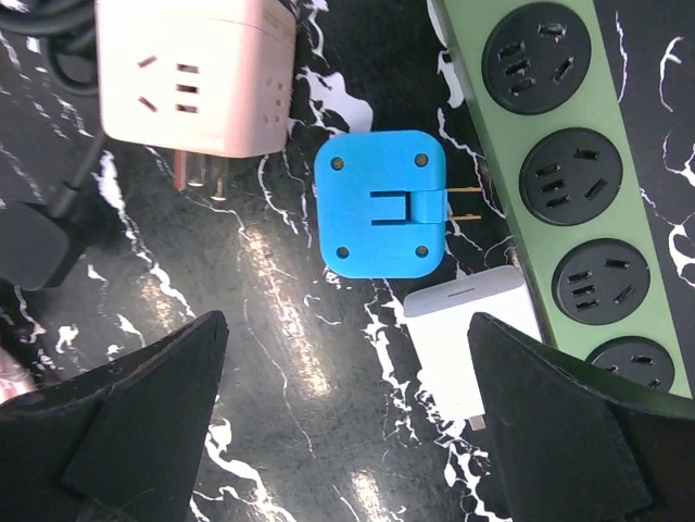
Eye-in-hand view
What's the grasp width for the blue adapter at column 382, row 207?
56 mm
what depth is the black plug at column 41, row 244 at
194 mm
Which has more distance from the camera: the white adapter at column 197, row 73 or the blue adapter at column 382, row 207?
the blue adapter
